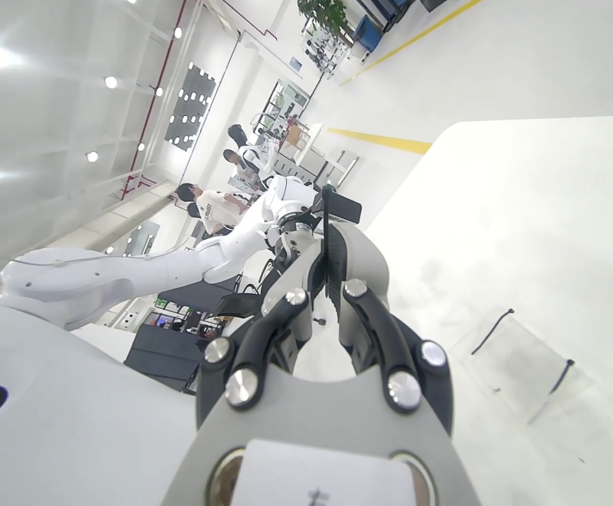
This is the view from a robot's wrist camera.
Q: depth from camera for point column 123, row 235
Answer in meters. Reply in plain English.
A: It's 5.32 m away.
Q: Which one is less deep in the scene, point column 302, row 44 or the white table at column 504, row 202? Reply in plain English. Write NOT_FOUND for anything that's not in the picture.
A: The white table at column 504, row 202 is closer to the camera.
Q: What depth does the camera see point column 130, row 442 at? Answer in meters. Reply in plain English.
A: Point column 130, row 442 sits about 0.25 m away.
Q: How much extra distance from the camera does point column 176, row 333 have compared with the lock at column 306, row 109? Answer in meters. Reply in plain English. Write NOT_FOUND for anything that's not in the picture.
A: NOT_FOUND
